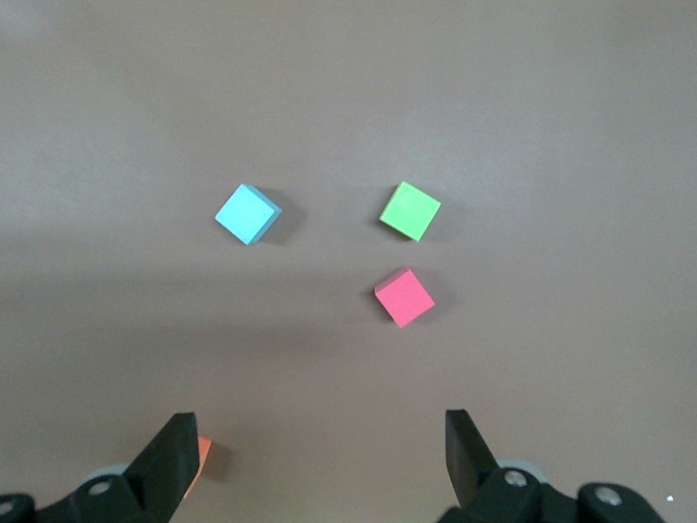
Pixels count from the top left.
**Find the depth of the surface at (2, 256). (in m) No need to be exact. Answer in JSON.**
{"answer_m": 0.66}

**What's the camera's distance to the surface at (17, 314), in m? No need to be exact. Answer in JSON.**
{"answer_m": 0.67}

**Compute the depth of the surface at (518, 141) in camera coordinates. (in m) No need to be exact. Answer in JSON.**
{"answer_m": 0.61}

